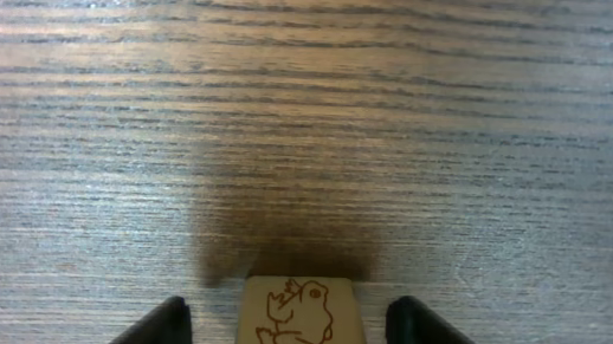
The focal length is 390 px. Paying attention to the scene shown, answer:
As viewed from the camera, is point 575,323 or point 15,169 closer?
point 15,169

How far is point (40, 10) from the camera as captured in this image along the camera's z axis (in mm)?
71

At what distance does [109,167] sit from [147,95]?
20 mm

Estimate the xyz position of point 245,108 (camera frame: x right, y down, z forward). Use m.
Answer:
(-0.013, -0.013, 0.081)

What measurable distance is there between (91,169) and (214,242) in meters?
0.033

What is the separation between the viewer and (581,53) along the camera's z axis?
0.255ft

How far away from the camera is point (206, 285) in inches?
4.05

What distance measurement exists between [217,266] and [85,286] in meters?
0.037

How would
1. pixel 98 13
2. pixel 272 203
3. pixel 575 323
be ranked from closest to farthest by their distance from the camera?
pixel 98 13, pixel 272 203, pixel 575 323

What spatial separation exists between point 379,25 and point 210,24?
0.106ft

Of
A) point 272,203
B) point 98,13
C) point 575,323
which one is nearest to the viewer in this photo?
point 98,13

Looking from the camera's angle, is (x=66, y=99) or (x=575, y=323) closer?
(x=66, y=99)

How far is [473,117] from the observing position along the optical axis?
0.083 metres

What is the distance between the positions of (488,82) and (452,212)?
32 mm

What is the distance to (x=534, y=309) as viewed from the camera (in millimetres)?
110

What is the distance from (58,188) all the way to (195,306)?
47 mm

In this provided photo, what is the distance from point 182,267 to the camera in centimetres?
10.0

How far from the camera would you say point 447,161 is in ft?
0.288

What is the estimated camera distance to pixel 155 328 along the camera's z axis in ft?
0.238

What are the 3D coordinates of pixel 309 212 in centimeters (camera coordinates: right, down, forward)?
(0.1, 1.0, 9.3)

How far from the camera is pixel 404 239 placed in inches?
3.83

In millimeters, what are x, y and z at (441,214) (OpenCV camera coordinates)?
(33, 10, 94)

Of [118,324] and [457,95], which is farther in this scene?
[118,324]
